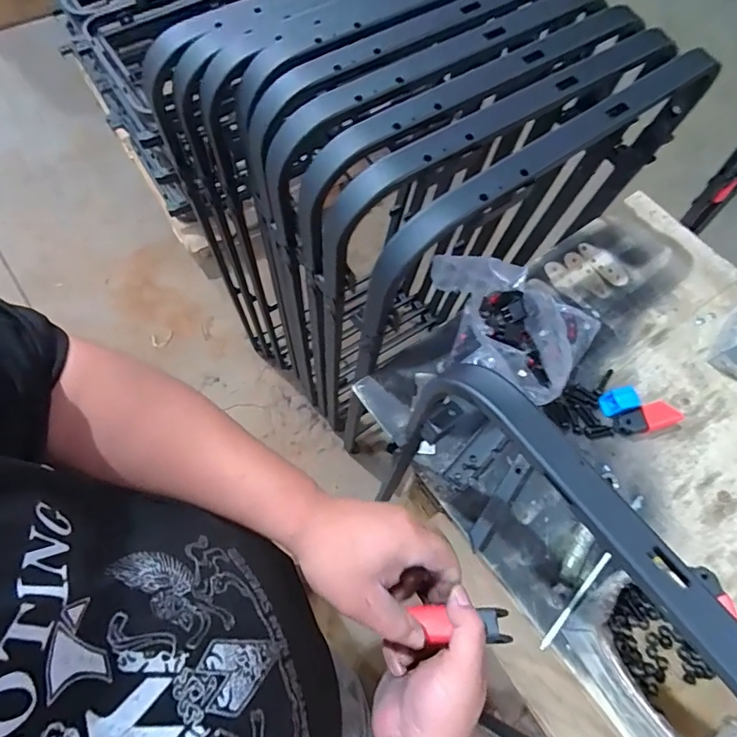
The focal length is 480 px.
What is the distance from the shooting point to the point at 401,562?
1.181ft

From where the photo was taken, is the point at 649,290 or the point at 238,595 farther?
the point at 649,290

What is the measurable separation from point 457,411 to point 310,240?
281mm

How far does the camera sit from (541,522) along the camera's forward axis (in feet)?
2.039

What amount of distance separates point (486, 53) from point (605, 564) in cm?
61.1

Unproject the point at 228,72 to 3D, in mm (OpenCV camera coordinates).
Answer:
(-157, -331, 534)

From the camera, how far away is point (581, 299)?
2.471 ft

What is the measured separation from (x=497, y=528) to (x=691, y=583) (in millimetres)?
319

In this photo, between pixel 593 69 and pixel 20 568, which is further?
pixel 593 69

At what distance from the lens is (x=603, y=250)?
2.596 feet

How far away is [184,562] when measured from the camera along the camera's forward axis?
0.304 metres

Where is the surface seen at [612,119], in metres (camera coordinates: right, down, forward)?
(0.245, -0.251, 0.480)

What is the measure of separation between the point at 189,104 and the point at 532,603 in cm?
75.6

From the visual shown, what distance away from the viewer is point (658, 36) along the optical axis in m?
0.546

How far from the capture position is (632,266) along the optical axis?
2.564ft

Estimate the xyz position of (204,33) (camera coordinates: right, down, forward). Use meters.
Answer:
(-0.184, -0.376, 0.535)

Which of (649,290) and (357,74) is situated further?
(649,290)

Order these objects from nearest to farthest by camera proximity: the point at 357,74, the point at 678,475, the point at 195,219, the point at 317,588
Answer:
the point at 317,588, the point at 357,74, the point at 678,475, the point at 195,219

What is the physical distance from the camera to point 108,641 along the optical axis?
23.3 cm

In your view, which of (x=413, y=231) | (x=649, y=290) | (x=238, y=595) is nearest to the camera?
(x=238, y=595)

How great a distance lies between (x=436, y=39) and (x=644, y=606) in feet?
2.295

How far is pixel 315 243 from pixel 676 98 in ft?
1.684

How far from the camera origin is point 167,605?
27.0 cm
